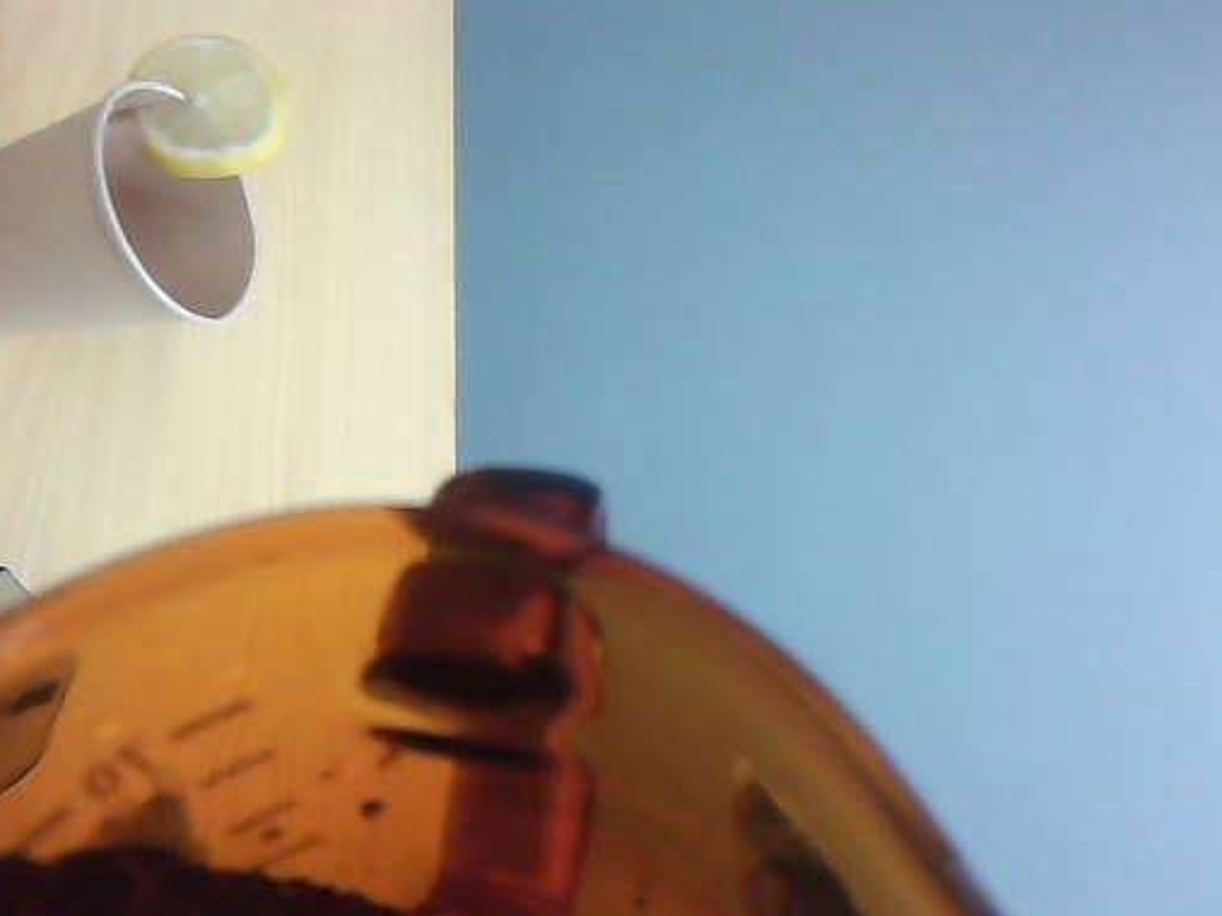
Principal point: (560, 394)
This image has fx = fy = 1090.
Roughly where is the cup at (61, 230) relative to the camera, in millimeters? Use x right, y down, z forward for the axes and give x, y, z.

(-141, -46, 312)

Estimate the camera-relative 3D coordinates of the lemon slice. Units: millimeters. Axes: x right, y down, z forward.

(-105, -86, 347)

